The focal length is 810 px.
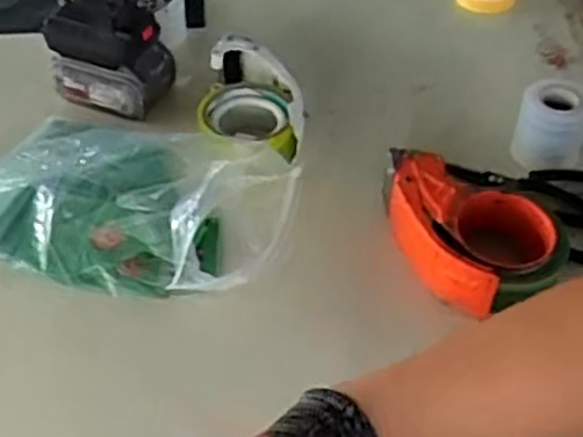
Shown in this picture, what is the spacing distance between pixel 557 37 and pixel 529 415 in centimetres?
52.2

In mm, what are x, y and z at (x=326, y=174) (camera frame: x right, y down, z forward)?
(32, -40, 735)

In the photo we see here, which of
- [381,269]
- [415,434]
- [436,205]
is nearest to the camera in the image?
[415,434]

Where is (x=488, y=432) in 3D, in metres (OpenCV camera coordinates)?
(0.104, 0.113, 0.432)

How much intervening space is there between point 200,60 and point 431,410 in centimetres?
52.3

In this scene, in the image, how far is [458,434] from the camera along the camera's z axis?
431mm

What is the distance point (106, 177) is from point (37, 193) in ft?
0.190

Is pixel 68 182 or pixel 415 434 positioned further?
pixel 68 182

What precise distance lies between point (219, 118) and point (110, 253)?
0.563 ft

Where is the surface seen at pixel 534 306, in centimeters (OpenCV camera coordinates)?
(12.9, 4.7, 43.5)

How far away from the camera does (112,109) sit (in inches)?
31.07

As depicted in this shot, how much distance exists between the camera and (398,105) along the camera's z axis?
31.51 inches

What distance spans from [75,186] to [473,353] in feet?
1.231

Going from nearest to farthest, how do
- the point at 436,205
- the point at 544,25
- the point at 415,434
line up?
1. the point at 415,434
2. the point at 436,205
3. the point at 544,25

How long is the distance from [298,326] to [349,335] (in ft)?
0.148

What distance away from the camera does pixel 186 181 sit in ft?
2.160

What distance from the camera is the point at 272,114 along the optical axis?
0.744m

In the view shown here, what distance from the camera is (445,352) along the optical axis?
0.430 meters

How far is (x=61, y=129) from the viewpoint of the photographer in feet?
2.355

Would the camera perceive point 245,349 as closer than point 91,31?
Yes

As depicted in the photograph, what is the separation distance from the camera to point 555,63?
2.683 ft

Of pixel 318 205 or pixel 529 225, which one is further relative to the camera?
pixel 318 205

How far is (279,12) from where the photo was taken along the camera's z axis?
3.011ft
